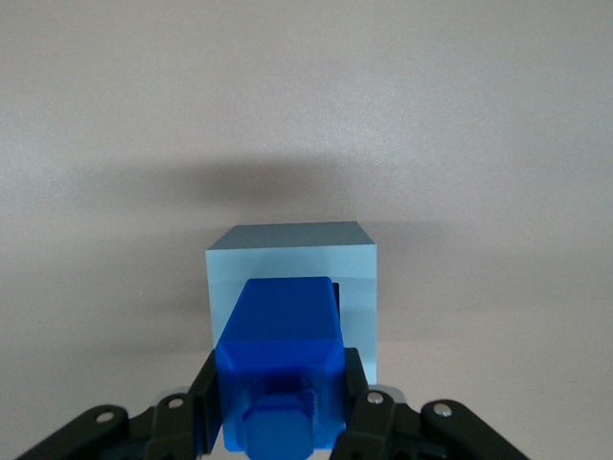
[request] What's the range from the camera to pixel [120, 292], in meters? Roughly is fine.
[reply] 0.28 meters.
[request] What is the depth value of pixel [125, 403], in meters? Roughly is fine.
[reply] 0.30 meters.
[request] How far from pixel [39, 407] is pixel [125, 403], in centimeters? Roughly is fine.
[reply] 7 centimeters.
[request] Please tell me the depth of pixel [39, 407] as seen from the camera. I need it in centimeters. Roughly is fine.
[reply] 30 centimeters.
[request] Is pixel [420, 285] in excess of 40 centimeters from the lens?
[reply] No.
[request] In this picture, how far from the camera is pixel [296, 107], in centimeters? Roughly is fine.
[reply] 26 centimeters.
